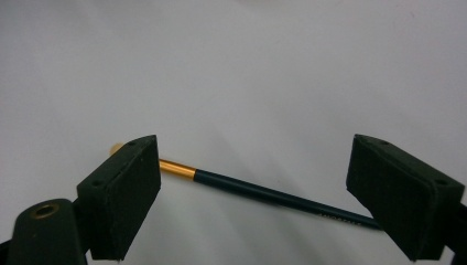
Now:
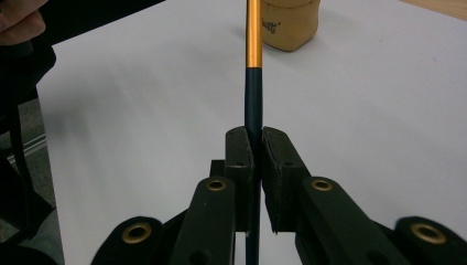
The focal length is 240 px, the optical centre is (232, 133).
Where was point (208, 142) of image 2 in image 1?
[115, 97]
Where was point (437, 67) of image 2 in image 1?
[413, 24]
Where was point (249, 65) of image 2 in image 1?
moved
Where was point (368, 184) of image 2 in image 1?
[320, 163]
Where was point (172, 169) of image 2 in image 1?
[55, 132]
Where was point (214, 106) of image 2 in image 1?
[131, 48]
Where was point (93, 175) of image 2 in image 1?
out of view
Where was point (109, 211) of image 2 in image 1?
out of view
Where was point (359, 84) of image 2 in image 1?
[323, 35]
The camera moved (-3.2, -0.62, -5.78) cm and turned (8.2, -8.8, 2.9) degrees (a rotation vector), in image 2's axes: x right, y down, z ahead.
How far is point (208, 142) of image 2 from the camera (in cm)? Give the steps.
Same point in image 1: (115, 97)
Lens distortion: small
Corrected for the turn = (115, 97) rotated by (-8.2, 8.8, -2.9) degrees = (158, 137)
Shift in x = 158 - 208 = -50 px
Pixels from centre = 158 - 232 = -74 px
Depth = (focal length * move right - pixels from centre * move ahead) / shift = (240 * (-3.2) - (-74) * (-5.78)) / (-50) = (-768 - 427.72) / (-50) = -1195.72 / (-50) = 23.9 cm
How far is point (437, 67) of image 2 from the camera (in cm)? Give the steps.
Same point in image 1: (413, 24)
Lens distortion: small
Corrected for the turn = (413, 24) rotated by (-8.2, 8.8, -2.9) degrees = (459, 41)
Shift in y = 41 - 67 = -26 px
Pixels from centre = 41 - 133 = -92 px
Depth = (focal length * move down - pixels from centre * move ahead) / shift = (240 * (-0.62) - (-92) * (-5.78)) / (-26) = (-148.8 - 531.76) / (-26) = -680.56 / (-26) = 26.2 cm
